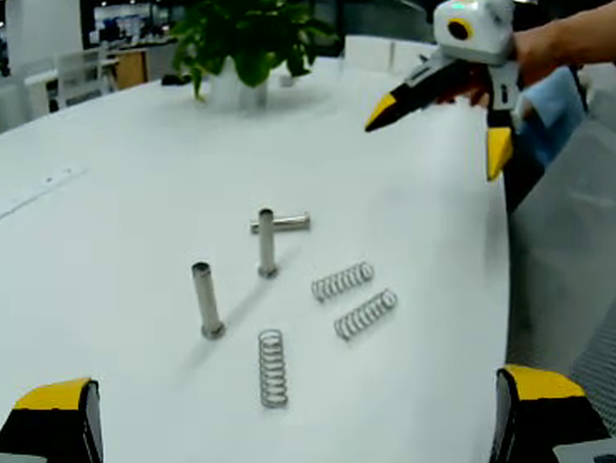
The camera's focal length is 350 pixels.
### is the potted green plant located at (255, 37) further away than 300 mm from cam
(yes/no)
Yes.

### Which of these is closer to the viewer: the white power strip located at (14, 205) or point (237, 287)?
Point (237, 287).

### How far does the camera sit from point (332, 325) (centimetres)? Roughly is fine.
25 cm.

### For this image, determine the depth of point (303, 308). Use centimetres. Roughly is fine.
26 cm.

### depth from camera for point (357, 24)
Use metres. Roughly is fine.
5.13 m.

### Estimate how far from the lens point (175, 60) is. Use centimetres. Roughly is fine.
78 cm.

